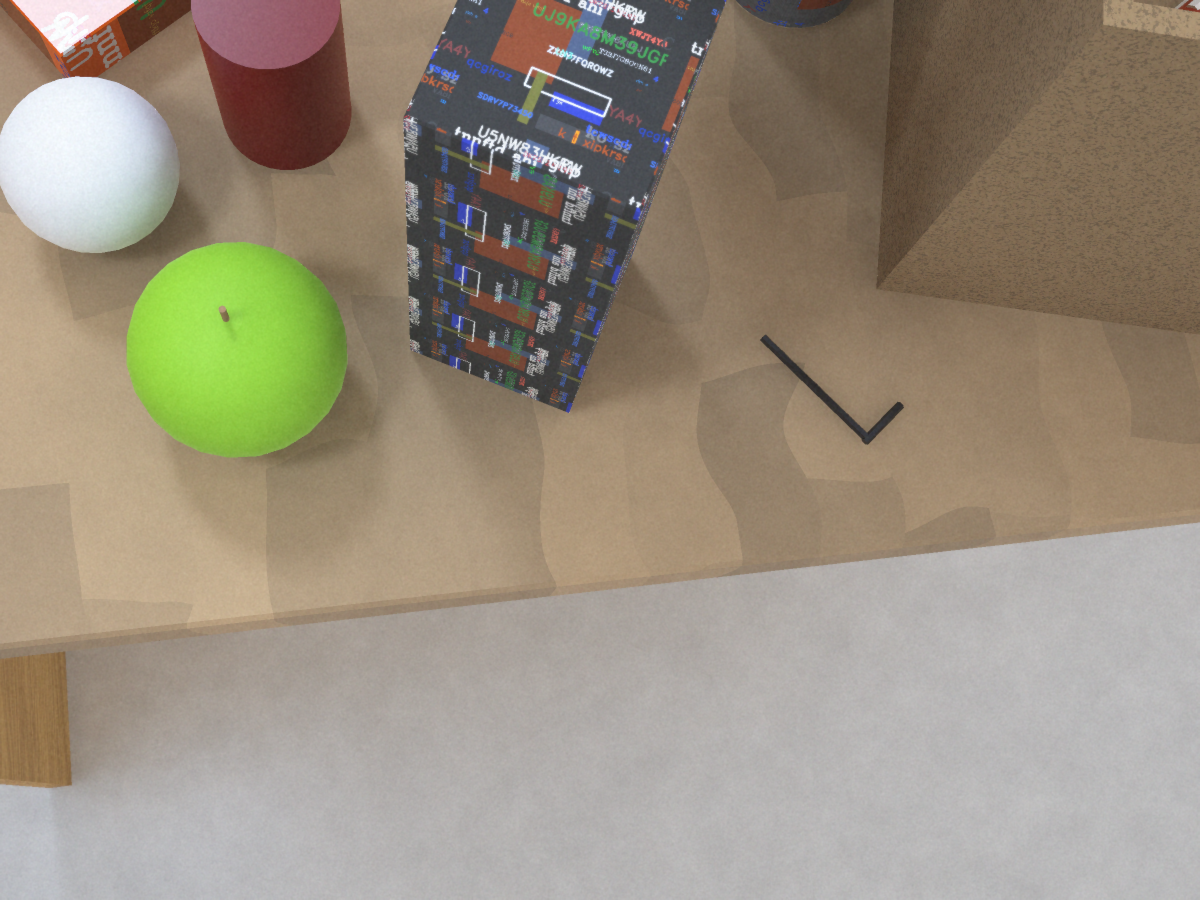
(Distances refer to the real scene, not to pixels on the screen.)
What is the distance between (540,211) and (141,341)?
0.593ft

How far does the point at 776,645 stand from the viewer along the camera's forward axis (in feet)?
4.962

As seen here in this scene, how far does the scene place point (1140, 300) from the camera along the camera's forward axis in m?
0.617

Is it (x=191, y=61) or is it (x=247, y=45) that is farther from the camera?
(x=191, y=61)

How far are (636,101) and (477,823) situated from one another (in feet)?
3.708

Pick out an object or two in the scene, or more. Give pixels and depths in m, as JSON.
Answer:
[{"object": "box", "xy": [539, 176], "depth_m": 0.407}, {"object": "cylinder", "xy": [278, 76], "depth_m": 0.541}]

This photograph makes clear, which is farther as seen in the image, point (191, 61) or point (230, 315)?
point (191, 61)

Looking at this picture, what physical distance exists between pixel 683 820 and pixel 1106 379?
3.025 feet

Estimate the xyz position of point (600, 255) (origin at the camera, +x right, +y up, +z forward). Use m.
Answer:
(0.000, 0.058, 0.443)

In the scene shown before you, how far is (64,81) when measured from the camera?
0.556 m

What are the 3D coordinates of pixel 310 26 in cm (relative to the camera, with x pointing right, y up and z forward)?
(-10.5, 15.4, 54.0)

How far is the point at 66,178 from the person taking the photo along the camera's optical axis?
0.542m

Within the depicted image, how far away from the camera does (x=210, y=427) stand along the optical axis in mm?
532

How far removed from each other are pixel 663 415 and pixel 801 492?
65 mm

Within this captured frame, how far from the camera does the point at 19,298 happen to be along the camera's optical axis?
0.592 metres

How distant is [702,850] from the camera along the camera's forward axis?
1456mm

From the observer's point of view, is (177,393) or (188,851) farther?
(188,851)

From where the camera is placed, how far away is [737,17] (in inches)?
25.94
